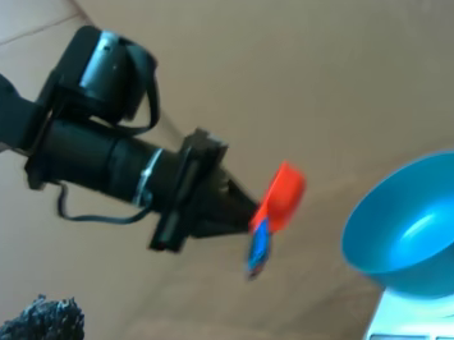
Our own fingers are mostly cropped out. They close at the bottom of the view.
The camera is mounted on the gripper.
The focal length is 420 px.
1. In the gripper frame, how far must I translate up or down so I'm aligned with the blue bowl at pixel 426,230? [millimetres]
It's 180mm down in the gripper's frame.
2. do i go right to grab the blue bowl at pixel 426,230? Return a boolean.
True
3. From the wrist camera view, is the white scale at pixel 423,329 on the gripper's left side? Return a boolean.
False
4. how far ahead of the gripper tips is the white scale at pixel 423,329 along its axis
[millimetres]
Roughly 218mm.
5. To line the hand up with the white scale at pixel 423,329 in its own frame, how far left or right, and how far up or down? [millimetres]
Go 127mm to the right and 221mm down.
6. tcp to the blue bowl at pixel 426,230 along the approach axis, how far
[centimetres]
Still 32.2cm.
